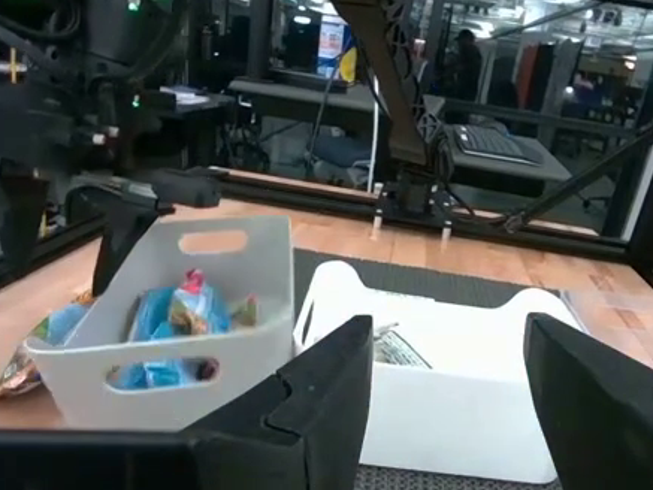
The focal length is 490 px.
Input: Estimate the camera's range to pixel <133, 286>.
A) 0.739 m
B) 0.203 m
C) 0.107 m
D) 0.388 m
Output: D
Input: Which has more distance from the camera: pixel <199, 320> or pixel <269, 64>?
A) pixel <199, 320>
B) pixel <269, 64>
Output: B
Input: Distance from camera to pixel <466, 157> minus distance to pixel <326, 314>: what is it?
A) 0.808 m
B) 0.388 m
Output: A
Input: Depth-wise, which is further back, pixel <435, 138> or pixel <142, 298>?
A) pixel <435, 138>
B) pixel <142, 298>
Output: A
